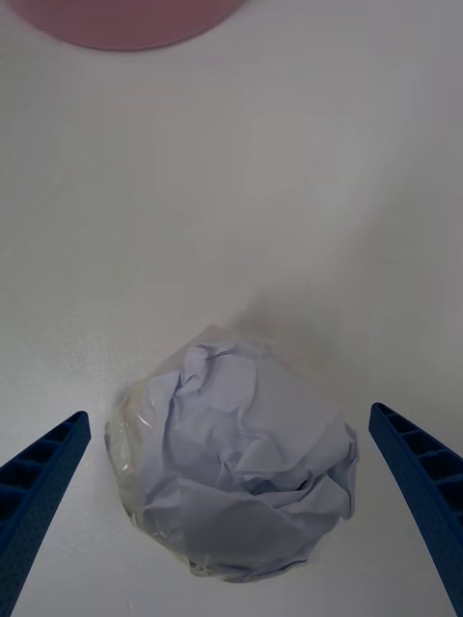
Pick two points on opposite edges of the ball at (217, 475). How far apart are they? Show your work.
True size ≈ 5.5 cm
Edge pixels: (159, 542), (301, 380)
Size in pixels = √((301 − 159)² + (542 − 380)²) = 215 px
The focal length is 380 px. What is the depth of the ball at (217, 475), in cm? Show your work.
Distance = focal length × true size ÷ size in pixels = 380 × 5.5 ÷ 215 = 9.7 cm
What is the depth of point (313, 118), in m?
0.177
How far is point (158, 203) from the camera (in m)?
0.170
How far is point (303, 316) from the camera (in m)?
0.166
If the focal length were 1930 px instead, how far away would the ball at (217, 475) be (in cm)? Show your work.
Distance = focal length × true size ÷ size in pixels = 1930 × 5.5 ÷ 215 = 49.4 cm
